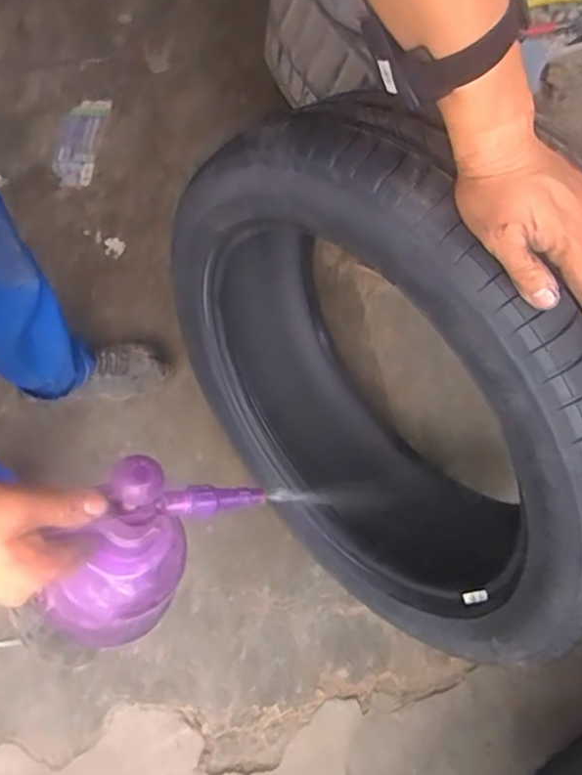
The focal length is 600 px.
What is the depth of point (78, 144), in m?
1.433
